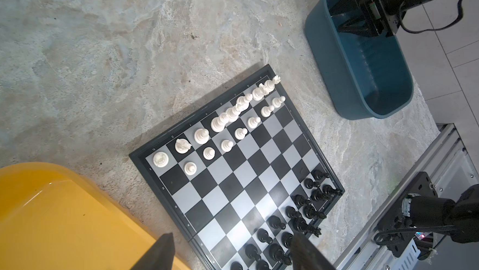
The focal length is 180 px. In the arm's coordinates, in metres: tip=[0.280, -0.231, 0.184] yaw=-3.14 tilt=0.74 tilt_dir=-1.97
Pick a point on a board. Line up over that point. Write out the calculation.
Board: at (220, 203)
Spot straight below the gripper: (190, 204)
Offset right in the picture ≈ 0.042 m
Offset up in the picture ≈ -0.001 m
Picture right, in the arm's axes = (cos(yaw), sin(yaw)) = (cos(-3.14), sin(-3.14)) = (-1.000, -0.002)
Picture up, in the arm's axes = (-sin(yaw), cos(yaw)) = (0.002, -1.000)
Move = offset right × picture right + offset up × picture up = 0.042 × (-1.000, -0.002) + (-0.001) × (0.002, -1.000) = (-0.042, 0.001) m
New position = tip + move = (0.280, -0.231) + (-0.042, 0.001) = (0.238, -0.230) m
Distance to move = √((-0.042)² + 0.001²) = 0.042 m
Already lined up (within 0.02 m)? 0.042 ≥ 0.02, so no
